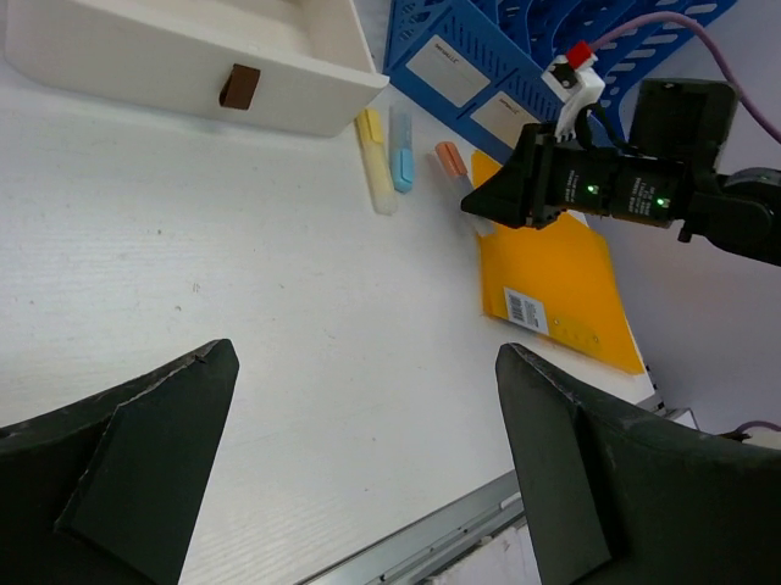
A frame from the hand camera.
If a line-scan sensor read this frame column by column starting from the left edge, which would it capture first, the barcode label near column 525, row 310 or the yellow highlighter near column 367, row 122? the yellow highlighter
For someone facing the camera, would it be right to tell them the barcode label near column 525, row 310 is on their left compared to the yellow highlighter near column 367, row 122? yes
